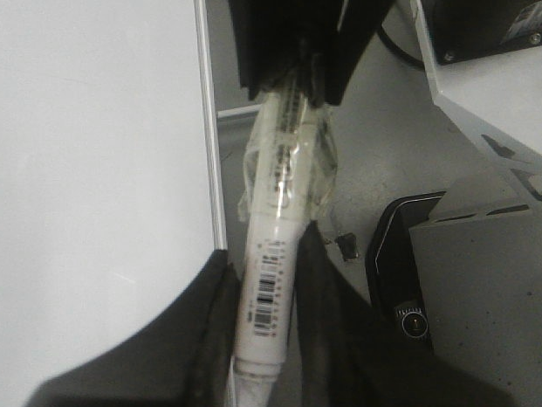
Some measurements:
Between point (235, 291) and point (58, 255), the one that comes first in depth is point (235, 291).
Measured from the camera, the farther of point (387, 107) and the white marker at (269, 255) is point (387, 107).
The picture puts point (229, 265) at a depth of twelve centimetres.
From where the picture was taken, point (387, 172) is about one hundred fourteen centimetres away.
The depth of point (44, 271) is thirty-two centimetres.
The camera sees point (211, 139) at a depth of forty-eight centimetres.
